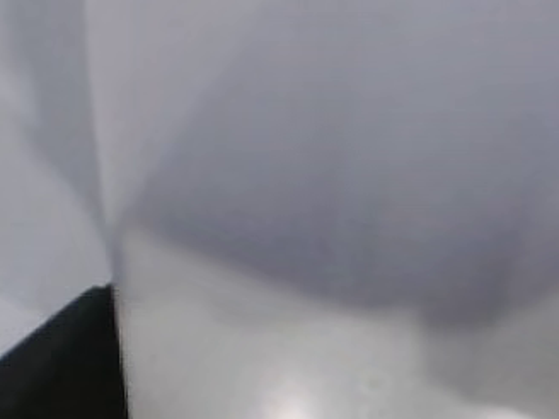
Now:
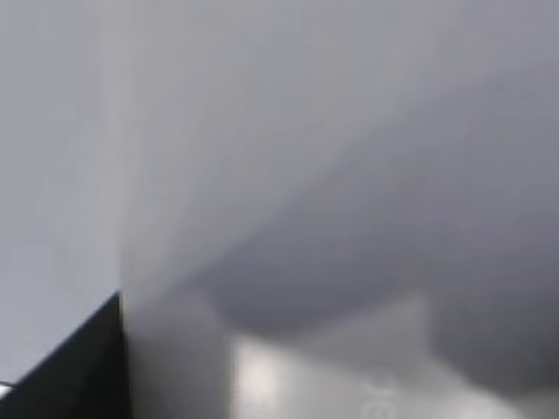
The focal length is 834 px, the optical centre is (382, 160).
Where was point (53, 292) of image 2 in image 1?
out of view
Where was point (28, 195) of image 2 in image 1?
out of view
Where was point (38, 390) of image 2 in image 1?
on the gripper
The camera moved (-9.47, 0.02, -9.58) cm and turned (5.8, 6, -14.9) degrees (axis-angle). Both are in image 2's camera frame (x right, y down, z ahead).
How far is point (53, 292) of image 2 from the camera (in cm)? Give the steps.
Match in image 1: out of view, so can't triangulate
Depth by eye ≈ 22.0 cm
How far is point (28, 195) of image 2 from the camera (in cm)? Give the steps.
Match in image 1: out of view, so can't triangulate
Depth by eye ≈ 21.3 cm
